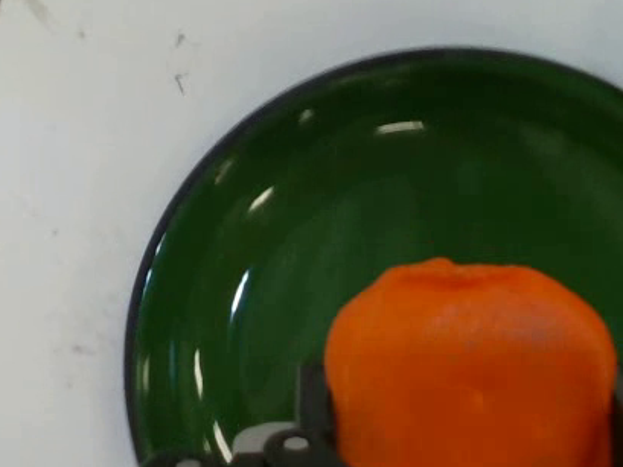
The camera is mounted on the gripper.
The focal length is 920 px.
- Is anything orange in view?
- Yes, there is a large orange object at the bottom right.
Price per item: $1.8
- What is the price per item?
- The price is $1.8 per item.
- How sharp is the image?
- Soft and slightly blurry
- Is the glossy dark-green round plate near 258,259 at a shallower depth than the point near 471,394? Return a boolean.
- False
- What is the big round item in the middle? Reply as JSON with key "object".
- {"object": "green plate"}
